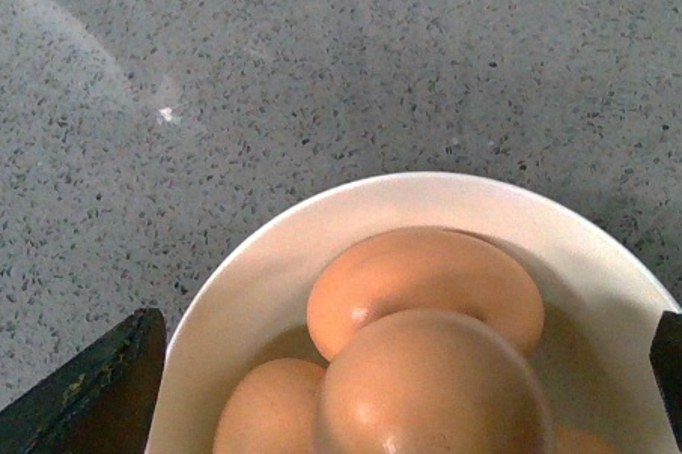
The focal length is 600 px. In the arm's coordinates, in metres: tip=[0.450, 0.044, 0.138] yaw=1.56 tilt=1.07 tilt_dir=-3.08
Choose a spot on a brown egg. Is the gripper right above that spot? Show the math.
Brown egg: pixel (432, 444)
Where the gripper would land: (398, 329)
Gap right in the picture ~ 0.004 m
Gap up in the picture ~ -0.019 m
Picture right, in the arm's axes = (cos(yaw), sin(yaw)) = (cos(1.56), sin(1.56)) = (0.011, 1.000)
Picture up, in the arm's axes = (-sin(yaw), cos(yaw)) = (-1.000, 0.011)
Move = gap right * picture right + gap up * picture up = 0.004 * (0.011, 1.000) + (-0.019) * (-1.000, 0.011) = (0.019, 0.004) m
Target = tip + move = (0.450, 0.044) + (0.019, 0.004) = (0.469, 0.048) m
Distance to move = sqrt(0.019**2 + 0.004**2) = 0.019 m
Lined up (within 0.02 m)? 0.019 < 0.02, so yes
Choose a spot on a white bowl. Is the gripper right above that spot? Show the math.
White bowl: pixel (607, 301)
Where the gripper would land: (398, 329)
Gap right in the picture ~ 0.046 m
Gap up in the picture ~ 0.017 m
Picture right, in the arm's axes = (cos(yaw), sin(yaw)) = (cos(1.56), sin(1.56)) = (0.011, 1.000)
Picture up, in the arm's axes = (-sin(yaw), cos(yaw)) = (-1.000, 0.011)
Move = gap right * picture right + gap up * picture up = 0.046 * (0.011, 1.000) + 0.017 * (-1.000, 0.011) = (-0.016, 0.046) m
Target = tip + move = (0.450, 0.044) + (-0.016, 0.046) = (0.434, 0.090) m
Distance to move = sqrt((-0.016)**2 + 0.046**2) = 0.049 m
Lined up (within 0.02 m)? 0.049 >= 0.02, so no
